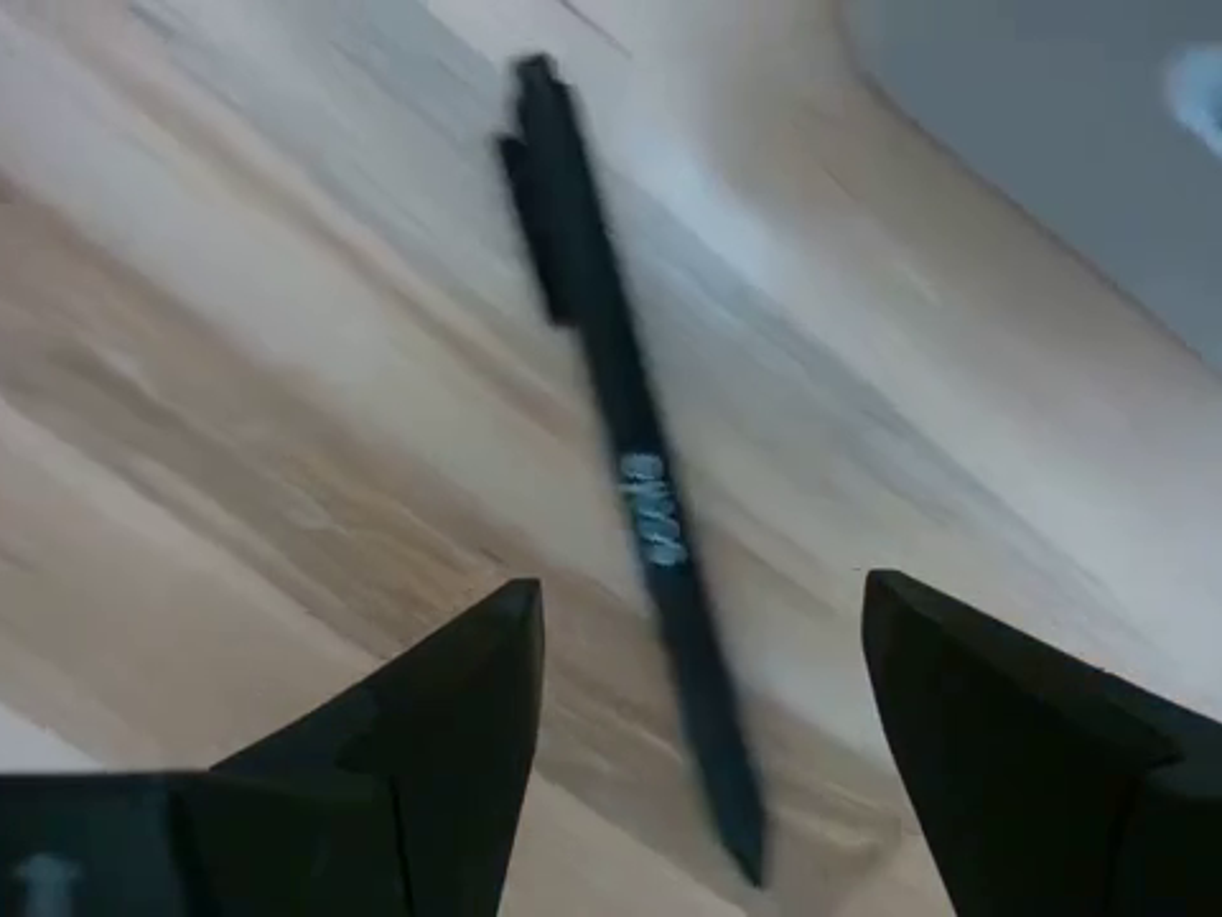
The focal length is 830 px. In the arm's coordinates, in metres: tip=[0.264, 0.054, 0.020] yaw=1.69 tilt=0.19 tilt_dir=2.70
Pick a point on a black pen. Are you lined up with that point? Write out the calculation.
Black pen: pixel (630, 485)
Going straight down, the gripper lands at: (671, 554)
Offset right in the image ~ -0.007 m
Offset up in the image ~ 0.011 m
Image right, in the arm's axes = (cos(yaw), sin(yaw)) = (cos(1.69), sin(1.69)) = (-0.119, 0.993)
Image up, in the arm's axes = (-sin(yaw), cos(yaw)) = (-0.993, -0.119)
Move = offset right * image right + offset up * image up = -0.007 * (-0.119, 0.993) + 0.011 * (-0.993, -0.119) = (-0.010, -0.008) m
New position = tip + move = (0.264, 0.054) + (-0.010, -0.008) = (0.254, 0.046) m
Distance to move = sqrt((-0.010)**2 + (-0.008)**2) = 0.013 m
Lined up (within 0.02 m)? 0.013 < 0.02, so yes
